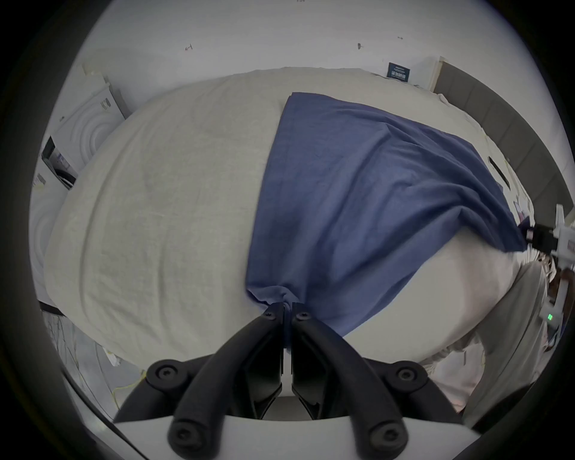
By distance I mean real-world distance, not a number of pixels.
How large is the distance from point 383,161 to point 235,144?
0.24 meters

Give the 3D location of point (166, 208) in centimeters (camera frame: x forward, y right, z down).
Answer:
(20.4, -17.7, -3.2)

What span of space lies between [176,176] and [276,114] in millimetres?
232

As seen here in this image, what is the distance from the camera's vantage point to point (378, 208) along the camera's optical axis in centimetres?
18.2

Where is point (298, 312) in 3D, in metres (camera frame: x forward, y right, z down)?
(0.089, 0.006, 0.046)

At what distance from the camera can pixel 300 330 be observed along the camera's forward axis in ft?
0.25

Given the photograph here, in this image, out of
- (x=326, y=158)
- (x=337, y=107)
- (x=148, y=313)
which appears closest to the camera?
(x=148, y=313)

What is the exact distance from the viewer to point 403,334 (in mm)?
137

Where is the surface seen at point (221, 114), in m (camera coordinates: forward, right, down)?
(0.319, -0.156, -0.272)

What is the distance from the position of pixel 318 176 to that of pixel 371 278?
0.451 feet

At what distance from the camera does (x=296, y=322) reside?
8.0 centimetres

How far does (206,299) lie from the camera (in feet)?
0.50

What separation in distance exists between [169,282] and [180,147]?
26.4cm

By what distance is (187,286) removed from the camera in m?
0.16

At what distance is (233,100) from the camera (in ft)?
1.19

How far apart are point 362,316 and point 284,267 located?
0.09 meters

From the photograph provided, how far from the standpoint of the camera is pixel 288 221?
0.18m

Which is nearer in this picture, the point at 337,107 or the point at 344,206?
the point at 344,206

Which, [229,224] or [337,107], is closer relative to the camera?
[229,224]

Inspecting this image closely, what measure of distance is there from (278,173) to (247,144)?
0.10m

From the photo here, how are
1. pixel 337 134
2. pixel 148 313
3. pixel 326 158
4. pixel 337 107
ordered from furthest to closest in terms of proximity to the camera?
pixel 337 107 > pixel 337 134 > pixel 326 158 > pixel 148 313

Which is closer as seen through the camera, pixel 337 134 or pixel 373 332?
pixel 373 332

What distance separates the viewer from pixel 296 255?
6.36 inches
